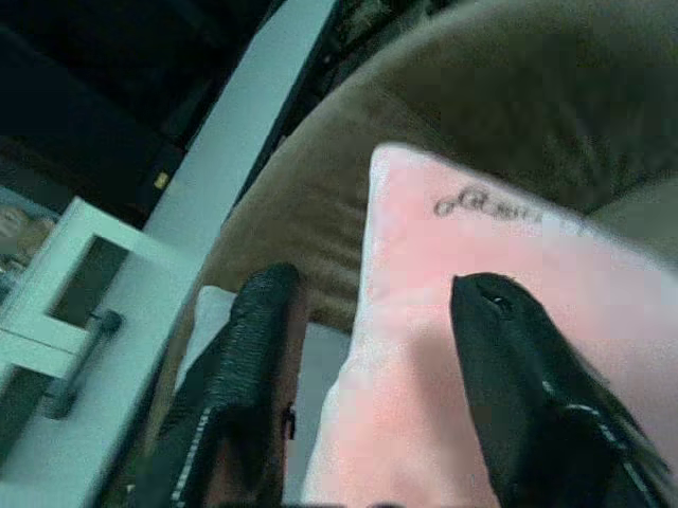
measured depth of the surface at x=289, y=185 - 523 millimeters
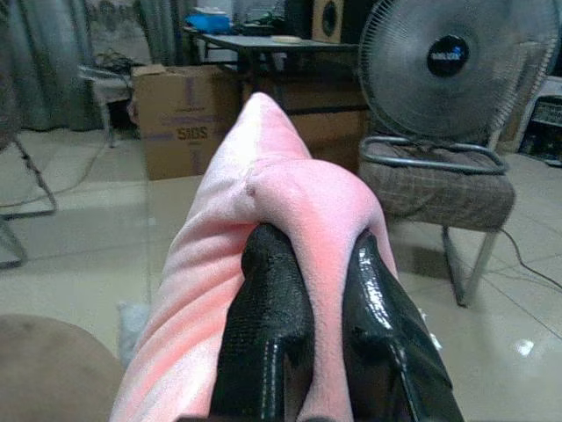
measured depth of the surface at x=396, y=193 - 946 millimeters
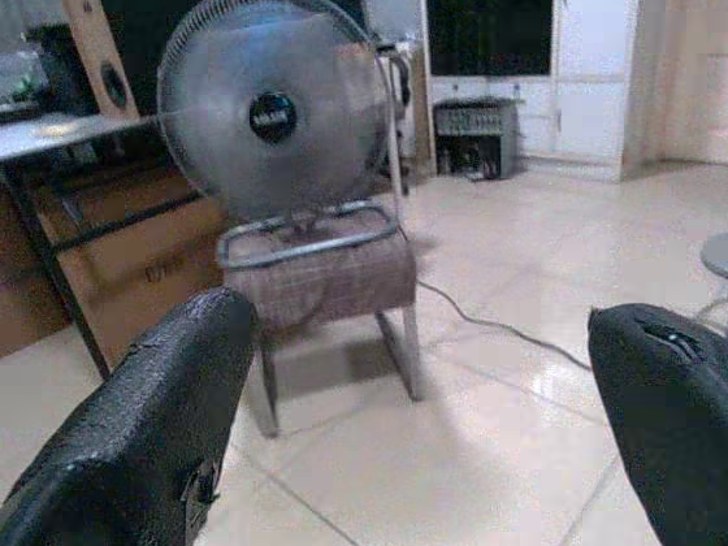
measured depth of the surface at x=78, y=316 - 1273 millimeters
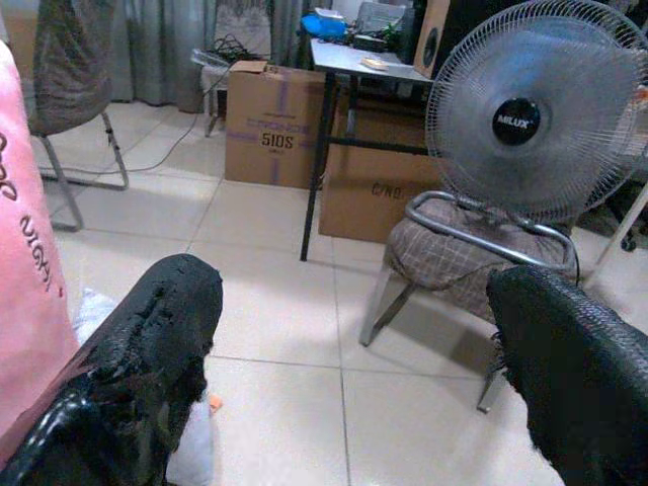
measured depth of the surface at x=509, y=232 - 1064 millimeters
